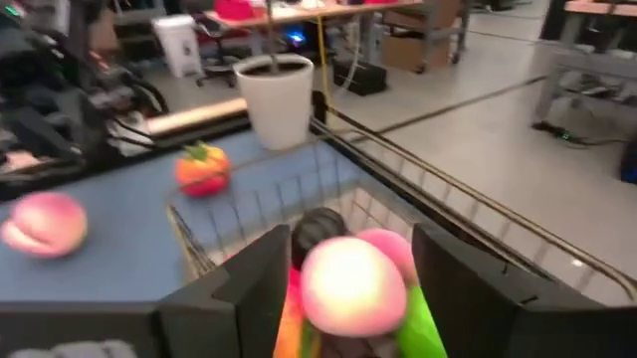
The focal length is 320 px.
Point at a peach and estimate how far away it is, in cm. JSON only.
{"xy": [45, 228], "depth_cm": 35.8}
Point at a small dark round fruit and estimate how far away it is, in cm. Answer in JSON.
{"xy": [321, 225], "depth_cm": 30.8}
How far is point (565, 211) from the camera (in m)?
1.566
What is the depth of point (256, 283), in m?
0.068
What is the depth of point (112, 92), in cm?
38.7
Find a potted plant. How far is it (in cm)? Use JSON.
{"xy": [271, 102], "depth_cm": 50.5}
